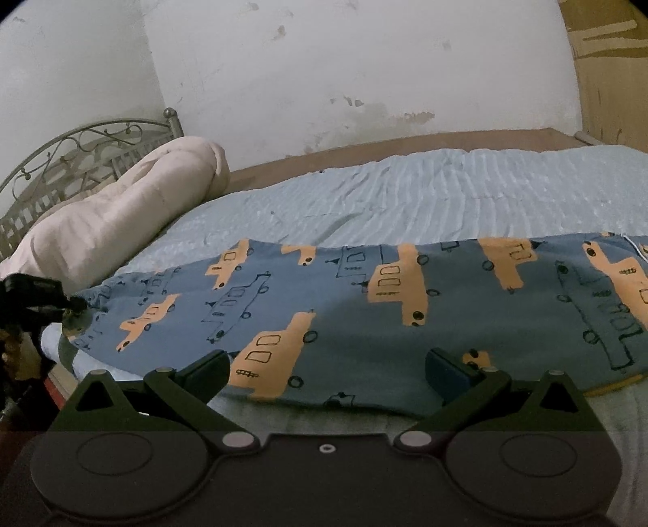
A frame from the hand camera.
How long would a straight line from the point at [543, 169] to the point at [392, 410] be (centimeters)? Just about 46.2 cm.
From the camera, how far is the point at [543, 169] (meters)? The camera is 0.373 m from the point at [543, 169].
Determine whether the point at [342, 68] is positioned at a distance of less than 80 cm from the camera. no
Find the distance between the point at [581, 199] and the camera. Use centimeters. The point at [581, 199] sits about 27.8 cm away.
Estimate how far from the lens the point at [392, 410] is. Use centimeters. That's 13.1 cm.
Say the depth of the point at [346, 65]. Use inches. Roughly 46.6 in.
